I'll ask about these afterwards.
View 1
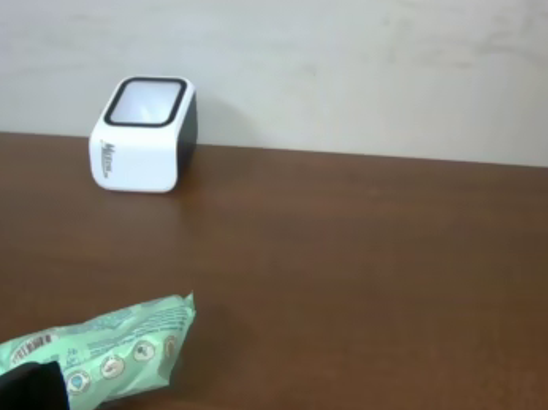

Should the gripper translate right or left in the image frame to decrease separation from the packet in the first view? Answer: left
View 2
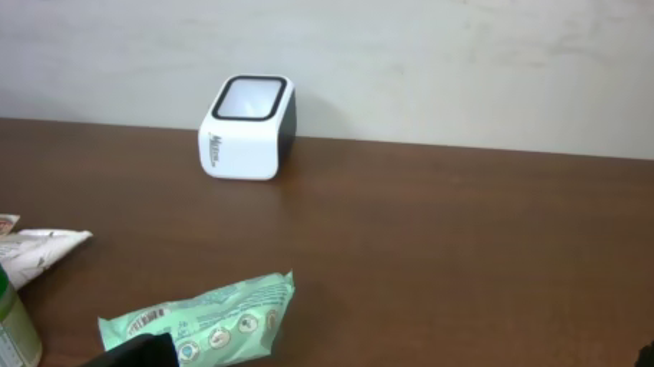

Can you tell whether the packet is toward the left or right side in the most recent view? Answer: left
